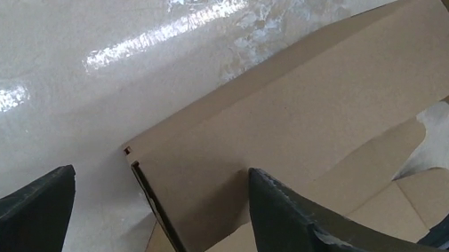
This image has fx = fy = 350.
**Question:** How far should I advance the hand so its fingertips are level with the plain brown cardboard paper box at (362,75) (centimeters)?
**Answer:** 4.5 cm

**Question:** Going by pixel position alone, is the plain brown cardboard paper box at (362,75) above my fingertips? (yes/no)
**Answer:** yes

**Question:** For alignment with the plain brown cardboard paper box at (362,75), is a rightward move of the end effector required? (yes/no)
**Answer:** yes

